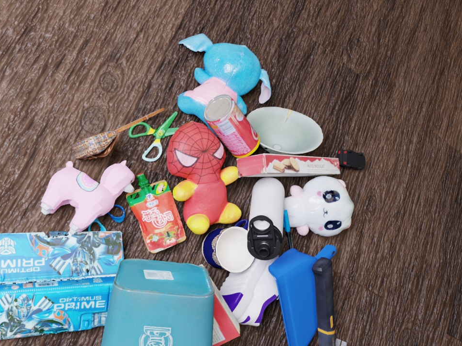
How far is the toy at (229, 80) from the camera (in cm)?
92.1
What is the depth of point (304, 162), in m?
0.910
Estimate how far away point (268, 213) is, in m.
0.823
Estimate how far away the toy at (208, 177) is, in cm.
86.9
